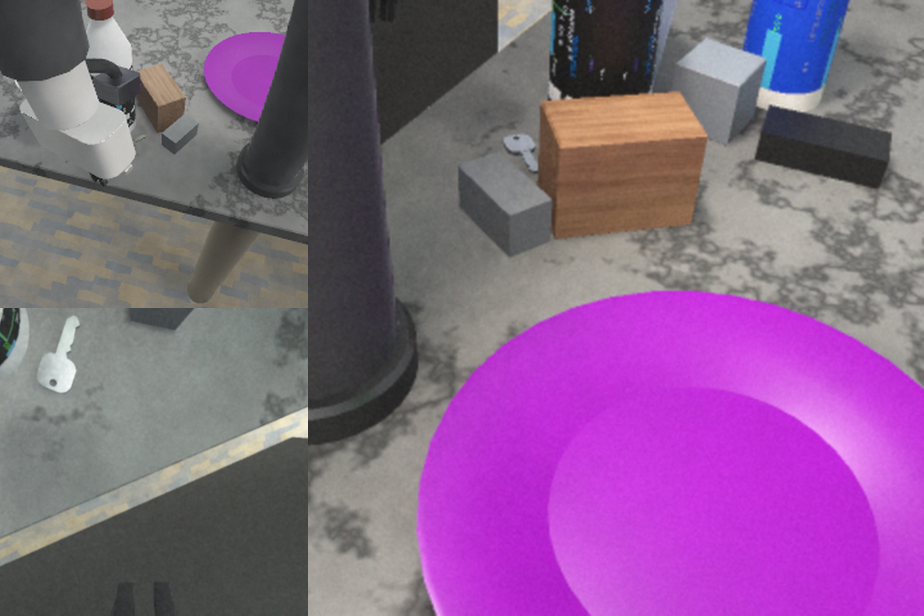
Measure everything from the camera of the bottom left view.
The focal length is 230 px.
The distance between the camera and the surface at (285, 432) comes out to 113.5 cm.
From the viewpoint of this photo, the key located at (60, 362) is 11.7 cm away.
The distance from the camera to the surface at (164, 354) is 13.4 cm.
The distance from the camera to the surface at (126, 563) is 64.7 cm.
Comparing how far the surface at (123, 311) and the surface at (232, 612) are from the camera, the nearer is the surface at (123, 311).
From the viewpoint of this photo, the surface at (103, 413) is 13.0 cm away.
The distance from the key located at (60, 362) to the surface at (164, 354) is 5.9 cm.
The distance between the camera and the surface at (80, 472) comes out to 13.2 cm.
